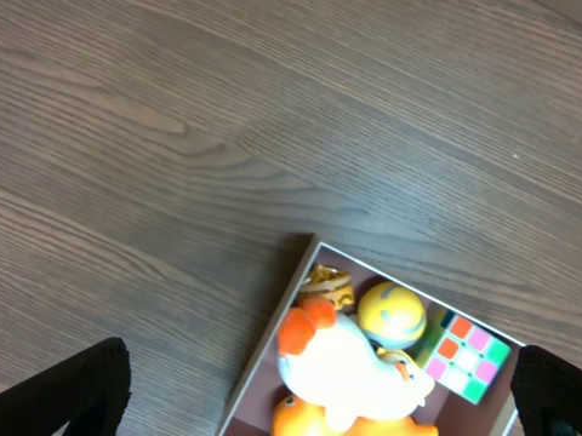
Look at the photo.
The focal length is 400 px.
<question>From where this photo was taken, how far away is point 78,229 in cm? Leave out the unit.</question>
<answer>37.6</answer>
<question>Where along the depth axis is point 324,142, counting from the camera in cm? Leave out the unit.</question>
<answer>37.1</answer>
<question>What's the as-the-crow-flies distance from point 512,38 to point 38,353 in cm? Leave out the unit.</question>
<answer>53.9</answer>
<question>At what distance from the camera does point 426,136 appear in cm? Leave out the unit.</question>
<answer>36.9</answer>
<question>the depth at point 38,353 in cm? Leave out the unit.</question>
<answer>37.8</answer>
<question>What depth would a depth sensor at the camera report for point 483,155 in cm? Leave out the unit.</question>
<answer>36.8</answer>
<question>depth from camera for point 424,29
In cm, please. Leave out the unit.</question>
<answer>36.8</answer>
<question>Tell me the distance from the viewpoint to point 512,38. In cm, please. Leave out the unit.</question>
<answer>36.6</answer>
